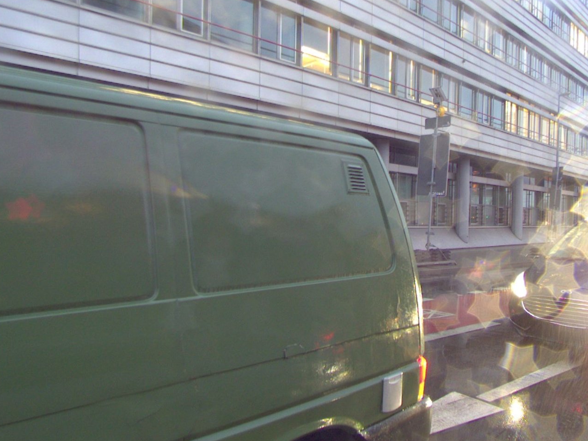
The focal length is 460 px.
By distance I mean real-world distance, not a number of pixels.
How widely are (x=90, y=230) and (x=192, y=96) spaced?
2.11 feet

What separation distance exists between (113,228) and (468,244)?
21132mm

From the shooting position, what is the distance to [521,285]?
5.45 metres

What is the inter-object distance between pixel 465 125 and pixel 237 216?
1991 cm

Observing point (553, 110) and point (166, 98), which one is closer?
point (166, 98)

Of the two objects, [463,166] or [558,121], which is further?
[558,121]

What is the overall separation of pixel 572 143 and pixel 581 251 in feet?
84.1

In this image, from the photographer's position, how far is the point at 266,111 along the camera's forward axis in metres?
1.83

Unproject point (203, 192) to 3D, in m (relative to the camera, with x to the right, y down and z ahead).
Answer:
(-0.27, -0.08, 1.38)

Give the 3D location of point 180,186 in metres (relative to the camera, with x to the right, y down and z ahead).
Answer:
(-0.32, -0.10, 1.35)

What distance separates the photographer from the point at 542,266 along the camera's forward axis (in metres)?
5.36

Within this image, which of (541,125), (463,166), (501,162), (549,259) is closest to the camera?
(549,259)

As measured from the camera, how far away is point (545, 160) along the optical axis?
82.1ft

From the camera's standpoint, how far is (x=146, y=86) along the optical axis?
1556 millimetres

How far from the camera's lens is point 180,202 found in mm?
1332

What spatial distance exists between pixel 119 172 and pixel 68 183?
0.41 feet

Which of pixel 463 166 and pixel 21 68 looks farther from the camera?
pixel 463 166

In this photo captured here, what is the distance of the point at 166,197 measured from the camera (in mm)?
1467

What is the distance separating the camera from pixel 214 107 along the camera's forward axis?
1606mm

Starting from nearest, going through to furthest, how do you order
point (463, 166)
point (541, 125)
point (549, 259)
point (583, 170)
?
point (549, 259), point (463, 166), point (541, 125), point (583, 170)

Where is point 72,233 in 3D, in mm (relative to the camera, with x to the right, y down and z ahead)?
(-601, 35, 1305)

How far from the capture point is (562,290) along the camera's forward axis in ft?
15.8

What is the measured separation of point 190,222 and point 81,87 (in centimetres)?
47
